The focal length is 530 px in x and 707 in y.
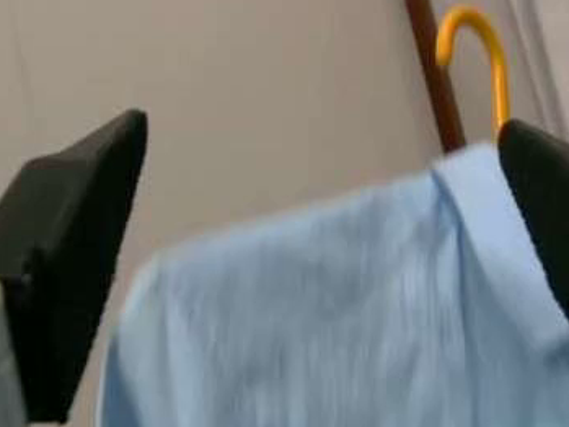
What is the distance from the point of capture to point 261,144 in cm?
88.1

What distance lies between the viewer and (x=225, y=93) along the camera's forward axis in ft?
2.823

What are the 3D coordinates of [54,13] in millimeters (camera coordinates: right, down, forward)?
(-329, -214, 734)

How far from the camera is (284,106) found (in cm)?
91.6

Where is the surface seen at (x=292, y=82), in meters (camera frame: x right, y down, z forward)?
(0.015, -0.177, 0.933)

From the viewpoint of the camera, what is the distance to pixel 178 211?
786 millimetres

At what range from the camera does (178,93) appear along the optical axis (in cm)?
81.8

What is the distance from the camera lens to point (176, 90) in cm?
81.7

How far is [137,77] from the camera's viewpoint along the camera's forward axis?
789mm

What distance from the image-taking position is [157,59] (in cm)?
80.7

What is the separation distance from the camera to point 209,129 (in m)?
0.838
